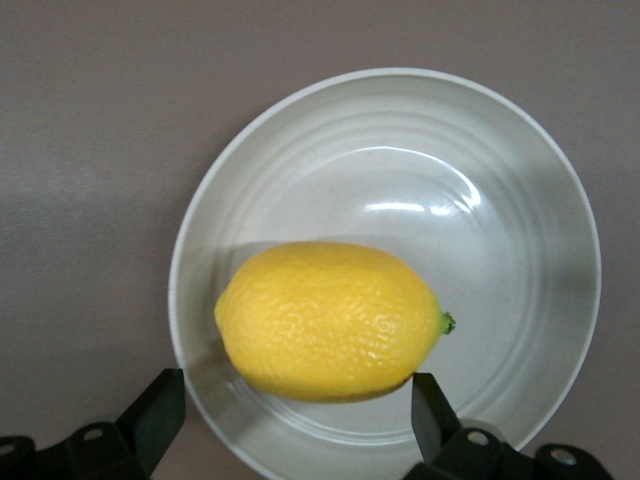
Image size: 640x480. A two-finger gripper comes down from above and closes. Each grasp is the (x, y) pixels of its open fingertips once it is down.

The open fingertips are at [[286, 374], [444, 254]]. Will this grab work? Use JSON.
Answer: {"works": false, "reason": "finger_hits_object"}

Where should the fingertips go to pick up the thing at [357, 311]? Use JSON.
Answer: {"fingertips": [[326, 411], [327, 204]]}

